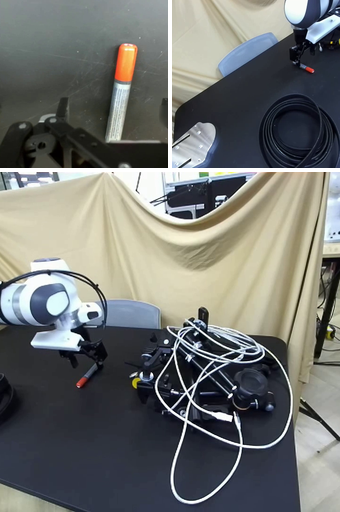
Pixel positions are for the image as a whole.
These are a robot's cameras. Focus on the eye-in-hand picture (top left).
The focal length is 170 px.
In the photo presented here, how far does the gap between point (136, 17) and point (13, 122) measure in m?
0.185

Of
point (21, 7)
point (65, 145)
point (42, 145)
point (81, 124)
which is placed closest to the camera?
point (65, 145)

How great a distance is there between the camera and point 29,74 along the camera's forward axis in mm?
189

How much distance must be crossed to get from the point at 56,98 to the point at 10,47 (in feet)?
0.243

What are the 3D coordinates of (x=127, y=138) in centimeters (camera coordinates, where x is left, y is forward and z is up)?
(-5.8, 22.7, -7.2)

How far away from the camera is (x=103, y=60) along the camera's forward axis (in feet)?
0.608

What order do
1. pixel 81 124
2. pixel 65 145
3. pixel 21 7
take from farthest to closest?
pixel 81 124 > pixel 21 7 > pixel 65 145

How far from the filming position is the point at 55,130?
0.104m

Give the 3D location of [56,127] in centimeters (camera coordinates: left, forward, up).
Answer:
(1.7, 10.8, -2.7)

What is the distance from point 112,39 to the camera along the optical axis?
0.177m

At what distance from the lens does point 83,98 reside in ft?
0.664

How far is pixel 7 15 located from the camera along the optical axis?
16.6cm

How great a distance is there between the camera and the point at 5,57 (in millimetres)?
181

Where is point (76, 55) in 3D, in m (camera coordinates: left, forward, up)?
(0.008, 0.182, 0.030)

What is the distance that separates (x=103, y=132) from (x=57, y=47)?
0.123 m

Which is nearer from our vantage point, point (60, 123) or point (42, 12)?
point (60, 123)

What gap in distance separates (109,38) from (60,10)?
55 millimetres

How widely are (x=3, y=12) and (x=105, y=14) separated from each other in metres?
0.099

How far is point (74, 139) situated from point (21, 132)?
0.112ft

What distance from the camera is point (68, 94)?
0.655 ft

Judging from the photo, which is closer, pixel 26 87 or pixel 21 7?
pixel 21 7

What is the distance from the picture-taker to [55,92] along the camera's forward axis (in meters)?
0.198

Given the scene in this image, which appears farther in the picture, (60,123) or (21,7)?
(21,7)
